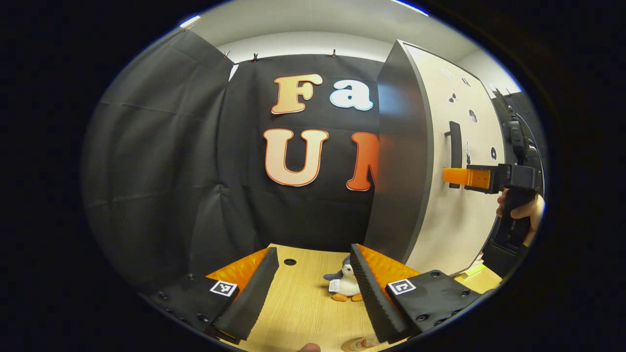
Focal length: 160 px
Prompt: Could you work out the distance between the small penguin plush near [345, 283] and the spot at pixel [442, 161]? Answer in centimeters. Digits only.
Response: 45.4

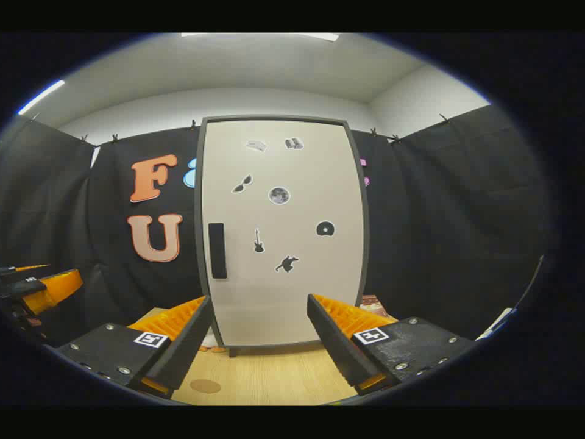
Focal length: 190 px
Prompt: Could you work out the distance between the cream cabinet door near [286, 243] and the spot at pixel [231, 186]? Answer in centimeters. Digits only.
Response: 18.4

